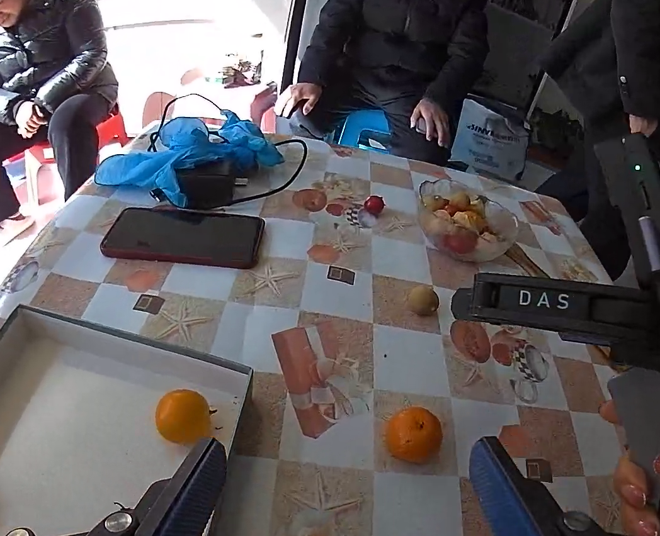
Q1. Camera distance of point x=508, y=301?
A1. It's about 15.2cm away.

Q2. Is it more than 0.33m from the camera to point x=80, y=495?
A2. Nope

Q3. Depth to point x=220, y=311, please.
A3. Close to 31.0cm.

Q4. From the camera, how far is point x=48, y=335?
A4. Roughly 24.7cm.

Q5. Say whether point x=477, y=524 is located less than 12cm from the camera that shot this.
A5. Nope

